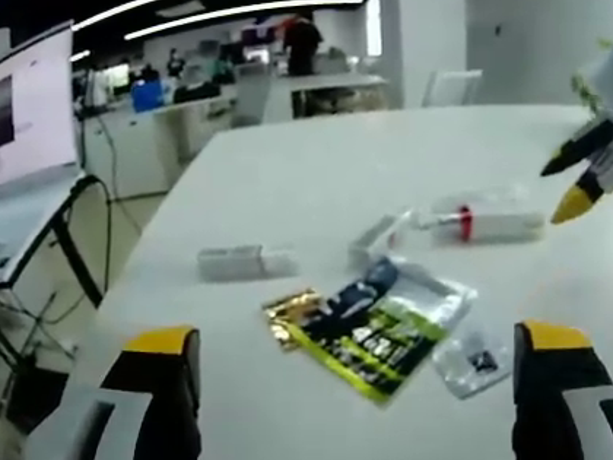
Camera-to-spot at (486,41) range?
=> 2650 mm
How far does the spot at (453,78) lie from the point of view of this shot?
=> 1119 mm
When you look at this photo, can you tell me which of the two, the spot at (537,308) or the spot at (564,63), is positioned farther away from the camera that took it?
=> the spot at (564,63)
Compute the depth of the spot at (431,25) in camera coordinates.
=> 2282 mm
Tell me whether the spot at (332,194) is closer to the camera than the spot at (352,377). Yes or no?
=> no
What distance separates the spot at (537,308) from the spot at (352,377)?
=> 199 mm
